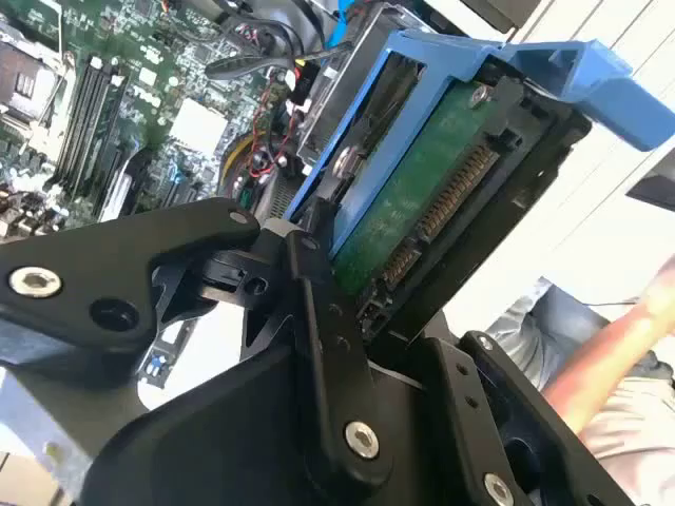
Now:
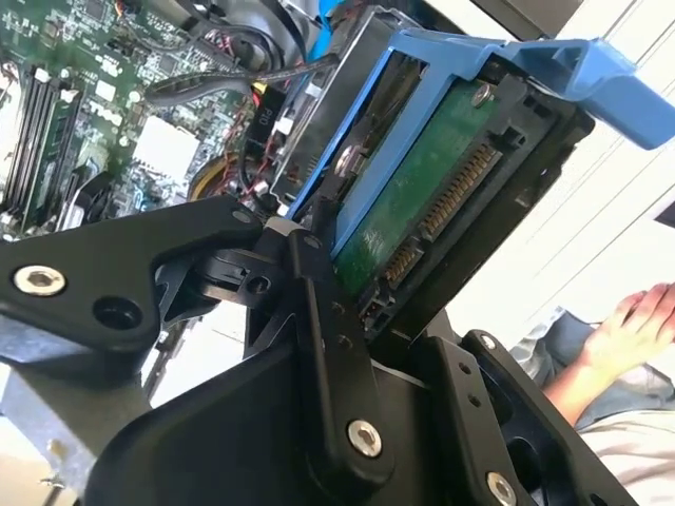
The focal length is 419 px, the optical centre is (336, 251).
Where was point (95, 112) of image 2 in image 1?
[138, 95]
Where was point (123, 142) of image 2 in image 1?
[161, 122]
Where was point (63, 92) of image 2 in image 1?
[114, 77]
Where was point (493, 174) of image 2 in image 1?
moved
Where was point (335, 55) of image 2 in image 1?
[350, 42]
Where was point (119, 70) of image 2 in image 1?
[160, 58]
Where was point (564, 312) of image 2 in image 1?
[552, 287]
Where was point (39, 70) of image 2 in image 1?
[94, 58]
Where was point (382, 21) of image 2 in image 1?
[387, 17]
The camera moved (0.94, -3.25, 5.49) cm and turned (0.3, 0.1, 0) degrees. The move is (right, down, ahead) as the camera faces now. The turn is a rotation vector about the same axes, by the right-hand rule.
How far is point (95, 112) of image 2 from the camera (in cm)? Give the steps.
Same point in image 1: (138, 95)
Lens distortion: small
Corrected for the turn = (138, 95) rotated by (-0.3, -0.1, 0) degrees = (137, 97)
Disparity in x = 137 - 95 = 42 px
Pixels from centre = 137 - 336 = -199 px
Depth = (focal length * move right - pixels from centre * move ahead) / disparity = (419 * 0.94 - (-199) * 5.49) / 42 = (393.86 - (-1092.51)) / 42 = 1486.37 / 42 = 35.4 cm
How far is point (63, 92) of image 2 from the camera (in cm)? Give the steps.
Same point in image 1: (114, 77)
Lens distortion: small
Corrected for the turn = (114, 77) rotated by (-0.3, -0.1, 0) degrees = (114, 79)
Disparity in x = 114 - 63 = 51 px
Pixels from centre = 114 - 336 = -222 px
Depth = (focal length * move right - pixels from centre * move ahead) / disparity = (419 * 0.94 - (-222) * 5.49) / 51 = (393.86 - (-1218.78)) / 51 = 1612.64 / 51 = 31.6 cm
